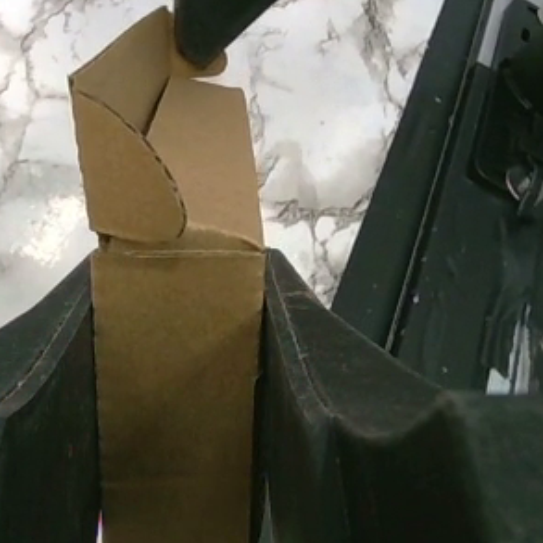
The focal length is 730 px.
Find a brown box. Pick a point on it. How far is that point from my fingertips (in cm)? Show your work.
Where the fingertips would meet: pixel (186, 265), depth ≈ 14.9 cm
Brown box: pixel (195, 490), depth ≈ 11.9 cm
Forward = object depth − fingertip depth = 11.9 − 14.9 = -3.0 cm
Right of the fingertips ≈ 0.3 cm
Down from the fingertips ≈ 3.3 cm
Total distance = √(forward² + right² + down²) = √((-3.0)² + 0.3² + 3.3²) = 4.5 cm
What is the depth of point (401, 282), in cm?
37.2
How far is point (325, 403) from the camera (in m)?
0.073
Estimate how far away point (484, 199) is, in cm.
41.8
